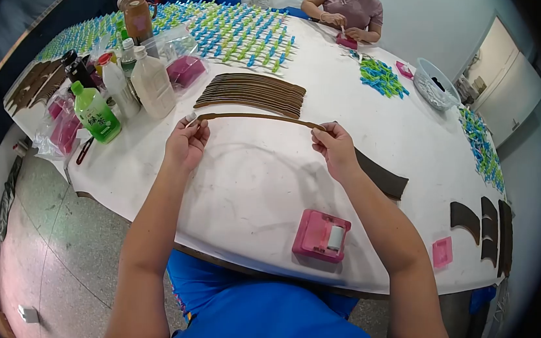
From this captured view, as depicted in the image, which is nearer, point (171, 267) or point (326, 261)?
point (326, 261)

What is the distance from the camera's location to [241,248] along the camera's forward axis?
39.3 cm

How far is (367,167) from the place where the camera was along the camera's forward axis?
519mm

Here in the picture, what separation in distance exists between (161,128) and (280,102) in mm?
343

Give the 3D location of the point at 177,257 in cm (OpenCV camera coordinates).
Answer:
(-24.7, 24.1, 45.7)

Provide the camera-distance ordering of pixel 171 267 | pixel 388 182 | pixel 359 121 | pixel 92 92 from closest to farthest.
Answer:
pixel 92 92, pixel 171 267, pixel 388 182, pixel 359 121

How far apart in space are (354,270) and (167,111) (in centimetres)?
64.1

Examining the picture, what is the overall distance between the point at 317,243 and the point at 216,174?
273mm

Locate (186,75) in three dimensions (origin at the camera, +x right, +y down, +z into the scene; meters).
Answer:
(-0.251, -0.285, 0.518)

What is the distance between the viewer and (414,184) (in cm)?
50.9

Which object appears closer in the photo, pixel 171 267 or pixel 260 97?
pixel 171 267

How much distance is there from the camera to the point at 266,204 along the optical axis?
43.8 centimetres

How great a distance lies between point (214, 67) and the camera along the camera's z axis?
1.967 feet

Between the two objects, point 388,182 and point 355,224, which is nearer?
point 355,224

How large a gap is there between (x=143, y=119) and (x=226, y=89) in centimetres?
26.5

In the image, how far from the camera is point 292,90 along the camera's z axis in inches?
23.03

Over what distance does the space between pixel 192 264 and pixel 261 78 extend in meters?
0.59

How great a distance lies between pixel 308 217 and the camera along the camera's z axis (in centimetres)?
40.8

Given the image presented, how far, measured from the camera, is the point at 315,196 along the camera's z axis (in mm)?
462

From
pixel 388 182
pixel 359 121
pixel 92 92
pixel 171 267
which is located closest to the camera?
pixel 92 92

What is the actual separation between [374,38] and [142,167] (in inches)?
47.54

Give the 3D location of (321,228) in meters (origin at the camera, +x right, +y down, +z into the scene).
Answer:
(0.109, 0.125, 0.399)

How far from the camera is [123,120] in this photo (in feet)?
1.55
